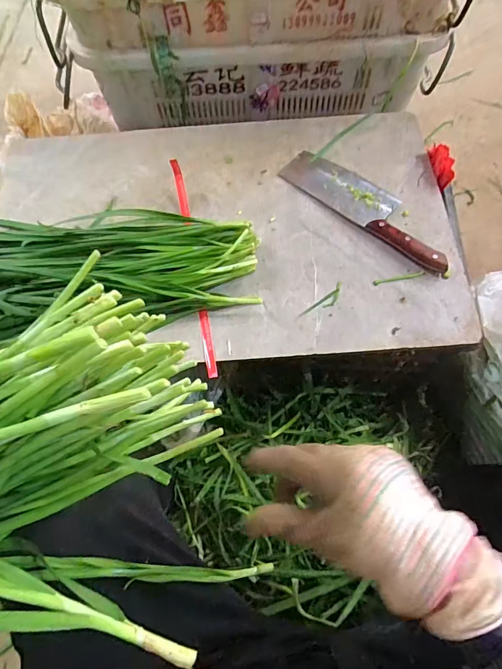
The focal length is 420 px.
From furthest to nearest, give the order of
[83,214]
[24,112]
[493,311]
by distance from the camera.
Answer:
[24,112] > [83,214] > [493,311]

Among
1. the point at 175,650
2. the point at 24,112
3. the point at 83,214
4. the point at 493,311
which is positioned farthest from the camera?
the point at 24,112

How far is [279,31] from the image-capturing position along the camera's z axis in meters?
0.70

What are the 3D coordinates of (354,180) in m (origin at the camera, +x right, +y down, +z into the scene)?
(0.160, -0.238, 0.641)

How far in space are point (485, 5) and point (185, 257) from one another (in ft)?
5.16

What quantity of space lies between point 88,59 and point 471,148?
0.96 metres

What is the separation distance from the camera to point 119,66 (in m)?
0.72

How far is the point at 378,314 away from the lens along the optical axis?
0.55m

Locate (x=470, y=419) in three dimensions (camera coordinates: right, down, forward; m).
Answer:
(0.328, 0.126, 0.620)

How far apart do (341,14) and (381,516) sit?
768mm

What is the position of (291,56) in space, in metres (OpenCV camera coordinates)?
(0.072, -0.493, 0.738)

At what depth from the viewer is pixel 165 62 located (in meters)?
0.71

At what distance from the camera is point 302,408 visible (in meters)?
0.66

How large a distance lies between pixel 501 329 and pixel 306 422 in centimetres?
29.6

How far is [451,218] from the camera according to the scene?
0.64m

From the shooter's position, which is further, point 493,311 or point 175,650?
point 493,311

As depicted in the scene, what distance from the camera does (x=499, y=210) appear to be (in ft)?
3.37

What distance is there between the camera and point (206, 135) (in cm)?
69.5

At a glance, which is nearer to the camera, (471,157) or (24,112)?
(24,112)

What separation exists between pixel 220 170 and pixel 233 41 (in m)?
0.24

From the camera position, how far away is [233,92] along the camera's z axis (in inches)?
31.24

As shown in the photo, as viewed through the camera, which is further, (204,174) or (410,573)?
(204,174)

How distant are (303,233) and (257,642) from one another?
19.41 inches
